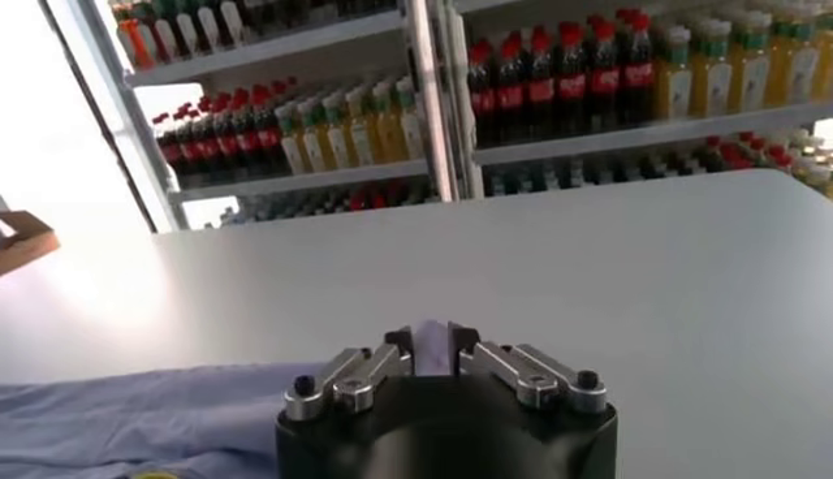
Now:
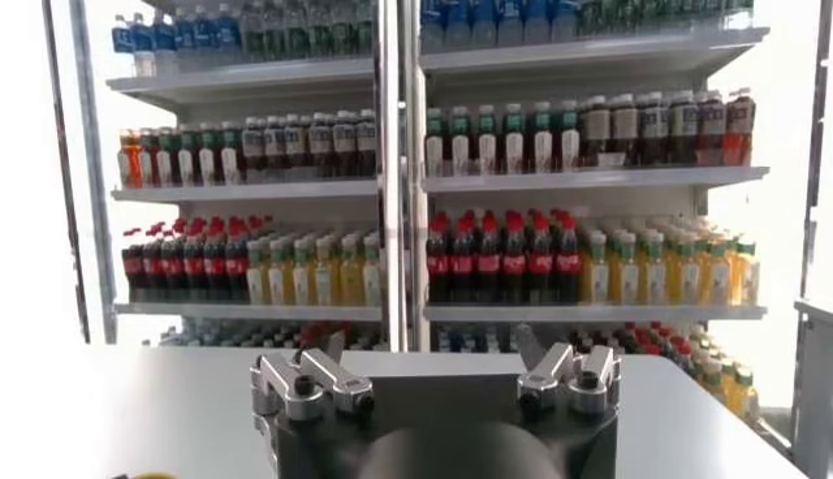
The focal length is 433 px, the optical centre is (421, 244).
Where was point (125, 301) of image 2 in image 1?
[177, 189]
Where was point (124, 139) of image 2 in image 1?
[117, 14]
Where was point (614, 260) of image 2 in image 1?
[700, 62]
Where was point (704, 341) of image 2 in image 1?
[808, 147]
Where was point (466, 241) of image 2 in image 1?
[513, 67]
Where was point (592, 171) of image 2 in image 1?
out of view
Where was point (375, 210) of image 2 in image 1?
[403, 48]
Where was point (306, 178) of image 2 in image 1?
[320, 22]
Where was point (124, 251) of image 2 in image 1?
[159, 140]
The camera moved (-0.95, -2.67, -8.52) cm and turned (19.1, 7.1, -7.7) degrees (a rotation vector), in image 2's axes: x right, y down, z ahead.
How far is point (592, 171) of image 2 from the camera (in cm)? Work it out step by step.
Match in image 1: out of view, so can't triangulate
Depth by eye ~ 112.3 cm
